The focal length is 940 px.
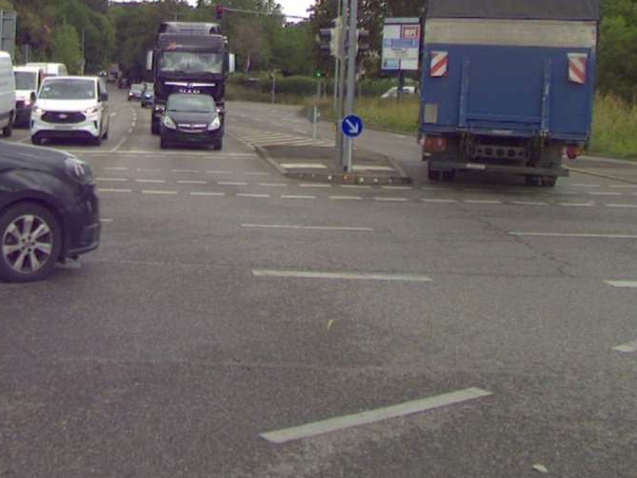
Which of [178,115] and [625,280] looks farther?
[178,115]

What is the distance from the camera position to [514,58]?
15998 mm

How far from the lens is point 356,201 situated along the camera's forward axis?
46.1 ft

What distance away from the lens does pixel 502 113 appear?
1608 centimetres

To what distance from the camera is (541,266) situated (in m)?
9.35

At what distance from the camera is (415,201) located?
14.4 metres

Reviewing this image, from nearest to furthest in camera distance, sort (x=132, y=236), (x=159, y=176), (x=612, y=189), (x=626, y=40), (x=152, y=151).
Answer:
1. (x=132, y=236)
2. (x=159, y=176)
3. (x=612, y=189)
4. (x=152, y=151)
5. (x=626, y=40)

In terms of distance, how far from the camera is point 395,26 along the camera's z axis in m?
53.1

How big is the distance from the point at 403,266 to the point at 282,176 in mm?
8650

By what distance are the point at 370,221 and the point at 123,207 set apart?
9.89 ft

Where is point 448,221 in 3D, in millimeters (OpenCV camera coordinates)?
(1502, -224, 12287)

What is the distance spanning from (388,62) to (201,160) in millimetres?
34389

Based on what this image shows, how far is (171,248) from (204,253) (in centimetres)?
38

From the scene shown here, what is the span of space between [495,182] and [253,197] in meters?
5.92

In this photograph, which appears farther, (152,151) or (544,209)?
(152,151)

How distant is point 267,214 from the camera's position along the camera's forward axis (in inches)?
472

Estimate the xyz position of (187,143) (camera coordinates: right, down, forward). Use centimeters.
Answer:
(-362, -254, 2649)

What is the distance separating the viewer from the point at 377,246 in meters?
9.98

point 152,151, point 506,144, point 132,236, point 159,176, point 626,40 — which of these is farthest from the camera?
point 626,40

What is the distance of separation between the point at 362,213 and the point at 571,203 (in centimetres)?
392

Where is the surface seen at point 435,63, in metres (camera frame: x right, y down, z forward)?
(1.86, -2.75, 16.09)

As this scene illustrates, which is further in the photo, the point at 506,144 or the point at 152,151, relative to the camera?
the point at 152,151

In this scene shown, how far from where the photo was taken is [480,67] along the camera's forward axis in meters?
16.1
